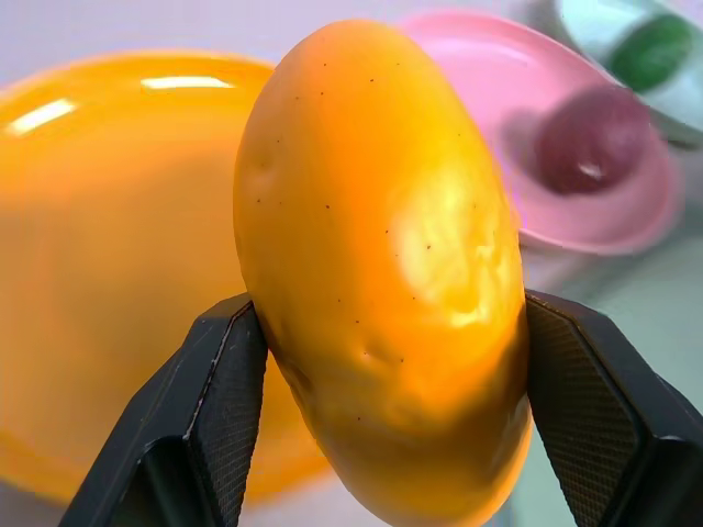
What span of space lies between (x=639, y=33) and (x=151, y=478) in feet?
1.316

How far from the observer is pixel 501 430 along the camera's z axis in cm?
8.1

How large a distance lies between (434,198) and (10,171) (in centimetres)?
18.4

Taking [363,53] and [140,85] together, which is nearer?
[363,53]

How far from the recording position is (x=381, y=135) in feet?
0.244

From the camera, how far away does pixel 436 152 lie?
0.076 meters

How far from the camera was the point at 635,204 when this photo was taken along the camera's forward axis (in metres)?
0.256

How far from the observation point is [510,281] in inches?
3.23

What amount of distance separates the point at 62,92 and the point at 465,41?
26.0 centimetres

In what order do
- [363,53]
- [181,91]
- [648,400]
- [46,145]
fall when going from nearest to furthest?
[648,400]
[363,53]
[46,145]
[181,91]

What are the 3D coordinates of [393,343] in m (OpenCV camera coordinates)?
(0.007, 0.013, 0.071)

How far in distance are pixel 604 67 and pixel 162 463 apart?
38.7 centimetres

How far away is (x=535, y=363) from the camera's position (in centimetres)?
8.5

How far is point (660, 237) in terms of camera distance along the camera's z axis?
0.855 ft

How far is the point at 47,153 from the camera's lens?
0.599 feet

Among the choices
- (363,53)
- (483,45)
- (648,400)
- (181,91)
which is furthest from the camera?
(483,45)

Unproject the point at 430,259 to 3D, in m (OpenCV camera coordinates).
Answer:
(0.013, -0.001, 0.072)

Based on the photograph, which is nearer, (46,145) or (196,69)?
(46,145)

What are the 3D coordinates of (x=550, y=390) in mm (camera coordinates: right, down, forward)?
(36, 23, 80)

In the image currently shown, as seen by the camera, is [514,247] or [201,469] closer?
[201,469]

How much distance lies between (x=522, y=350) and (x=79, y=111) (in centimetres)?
21.1

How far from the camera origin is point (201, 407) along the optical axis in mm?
62

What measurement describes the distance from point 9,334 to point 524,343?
0.529 ft
